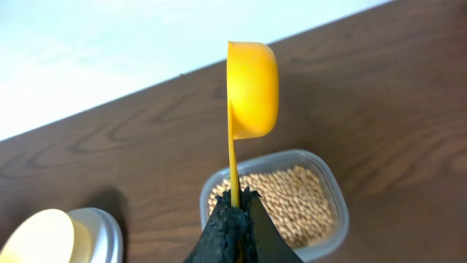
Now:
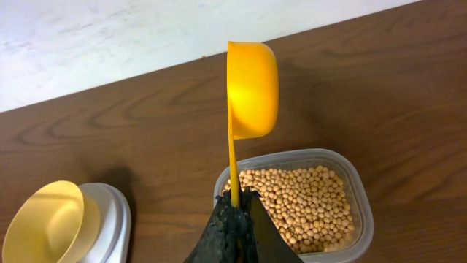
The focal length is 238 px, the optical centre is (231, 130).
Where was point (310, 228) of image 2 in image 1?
[293, 226]
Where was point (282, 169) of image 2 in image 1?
[263, 174]
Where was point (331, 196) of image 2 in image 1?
[310, 193]
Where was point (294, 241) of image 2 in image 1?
hidden
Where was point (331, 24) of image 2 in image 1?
[298, 34]
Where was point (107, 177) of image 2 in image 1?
[96, 201]
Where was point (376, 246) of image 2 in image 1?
[356, 236]
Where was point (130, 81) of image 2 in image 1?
[112, 104]
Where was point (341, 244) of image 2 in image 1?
[323, 237]
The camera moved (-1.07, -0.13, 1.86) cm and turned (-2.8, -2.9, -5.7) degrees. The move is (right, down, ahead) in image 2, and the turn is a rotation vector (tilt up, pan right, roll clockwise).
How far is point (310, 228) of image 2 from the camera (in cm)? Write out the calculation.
Same point in image 1: (293, 226)
Lens distortion: small
Without the rotation = (293, 226) rotated by (2.8, 2.9, 5.7) degrees = (295, 220)
Shift in x = 295 - 310 = -15 px
Pixels from centre = 295 - 231 = 64 px
Depth = (focal length · move right - pixels from centre · move ahead) / shift = (238 · (-1.07) - 64 · 1.86) / (-15) = (-254.66 - 119.04) / (-15) = -373.7 / (-15) = 24.9 cm
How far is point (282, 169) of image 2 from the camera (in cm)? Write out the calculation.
Same point in image 1: (263, 174)
Lens distortion: small
Without the rotation = (263, 174) rotated by (2.8, 2.9, 5.7) degrees = (271, 166)
Shift in x = 271 - 282 = -11 px
Pixels from centre = 271 - 231 = 40 px
Depth = (focal length · move right - pixels from centre · move ahead) / shift = (238 · (-1.07) - 40 · 1.86) / (-11) = (-254.66 - 74.4) / (-11) = -329.06 / (-11) = 29.9 cm
